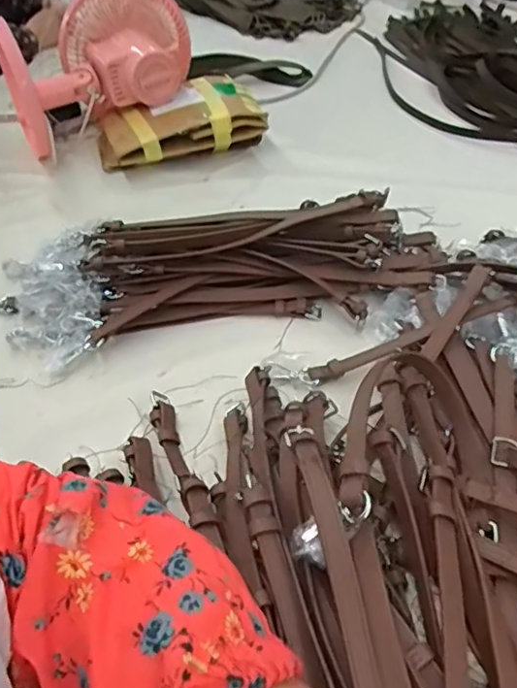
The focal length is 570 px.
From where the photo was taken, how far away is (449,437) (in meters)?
0.460

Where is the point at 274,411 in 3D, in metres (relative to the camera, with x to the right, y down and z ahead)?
(0.014, 0.059, 0.502)

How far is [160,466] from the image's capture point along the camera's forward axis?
18.54 inches

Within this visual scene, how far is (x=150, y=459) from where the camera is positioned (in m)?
0.457

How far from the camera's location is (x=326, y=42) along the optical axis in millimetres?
1236

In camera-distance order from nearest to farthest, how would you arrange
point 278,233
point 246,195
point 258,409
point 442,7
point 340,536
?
point 340,536 → point 258,409 → point 278,233 → point 246,195 → point 442,7

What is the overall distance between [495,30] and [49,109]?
2.959 ft

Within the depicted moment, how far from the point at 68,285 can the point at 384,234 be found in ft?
1.117

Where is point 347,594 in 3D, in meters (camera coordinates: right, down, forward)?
(0.051, 0.144, 0.332)

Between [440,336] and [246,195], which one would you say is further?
[246,195]

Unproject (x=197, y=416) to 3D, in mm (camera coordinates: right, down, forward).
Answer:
(-55, 65, 517)

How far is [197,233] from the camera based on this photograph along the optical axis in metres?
0.621

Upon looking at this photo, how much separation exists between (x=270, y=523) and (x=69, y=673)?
15.3cm

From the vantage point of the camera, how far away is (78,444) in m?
0.495

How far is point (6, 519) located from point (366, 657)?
20.4 centimetres

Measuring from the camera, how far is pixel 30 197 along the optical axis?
79.7cm

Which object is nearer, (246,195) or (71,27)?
(246,195)

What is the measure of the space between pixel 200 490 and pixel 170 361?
169 mm

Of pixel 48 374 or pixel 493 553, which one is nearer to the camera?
pixel 493 553

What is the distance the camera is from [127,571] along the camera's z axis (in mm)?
277

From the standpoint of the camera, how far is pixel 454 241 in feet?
2.316

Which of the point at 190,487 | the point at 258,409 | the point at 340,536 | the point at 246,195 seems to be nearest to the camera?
the point at 340,536

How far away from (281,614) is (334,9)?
1385mm
